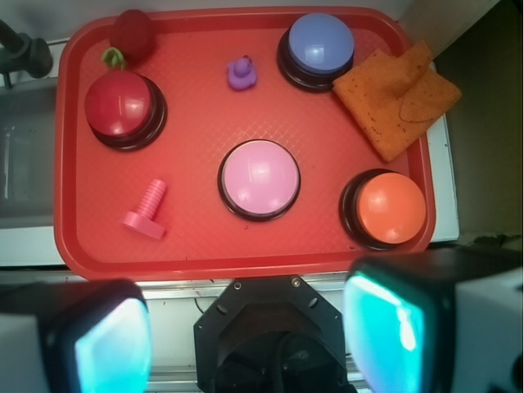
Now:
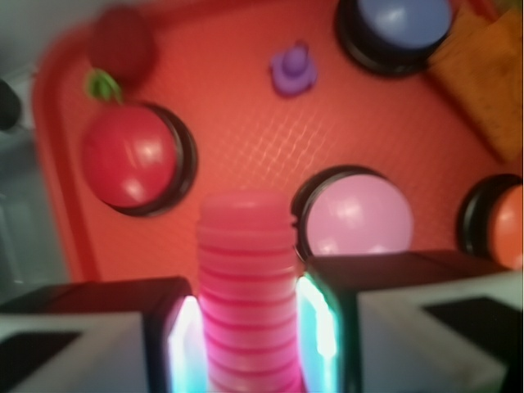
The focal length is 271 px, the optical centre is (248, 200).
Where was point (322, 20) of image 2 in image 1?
[270, 46]
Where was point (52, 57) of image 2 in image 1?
[84, 34]
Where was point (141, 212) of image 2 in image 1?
[117, 146]
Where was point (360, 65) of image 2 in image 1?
[288, 78]
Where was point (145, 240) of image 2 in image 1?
[116, 168]
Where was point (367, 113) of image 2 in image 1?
[287, 111]
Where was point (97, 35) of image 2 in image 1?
[118, 25]
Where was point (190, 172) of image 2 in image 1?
[158, 125]
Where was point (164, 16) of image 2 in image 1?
[165, 24]
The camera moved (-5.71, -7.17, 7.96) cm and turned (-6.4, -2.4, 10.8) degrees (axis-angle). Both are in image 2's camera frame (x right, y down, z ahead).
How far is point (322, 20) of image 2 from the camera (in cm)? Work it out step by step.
In image 1: (270, 46)
Lens distortion: too large to triangulate
Depth by eye ≈ 20.1 cm
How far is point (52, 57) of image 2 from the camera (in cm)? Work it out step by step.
In image 1: (84, 34)
Lens distortion: too large to triangulate
Depth by eye ≈ 19.8 cm
